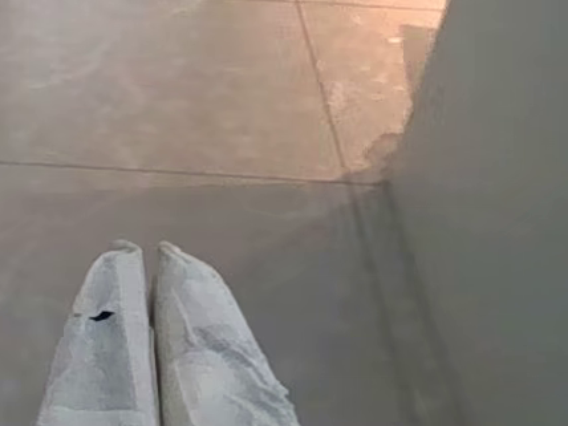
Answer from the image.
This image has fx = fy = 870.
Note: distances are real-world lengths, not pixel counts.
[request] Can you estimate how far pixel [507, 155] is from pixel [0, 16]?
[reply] Approx. 103.6 centimetres.
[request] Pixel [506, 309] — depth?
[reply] Approx. 98.6 centimetres.
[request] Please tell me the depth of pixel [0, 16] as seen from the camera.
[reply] Approx. 163.3 centimetres.
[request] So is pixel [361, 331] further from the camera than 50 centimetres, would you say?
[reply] Yes.
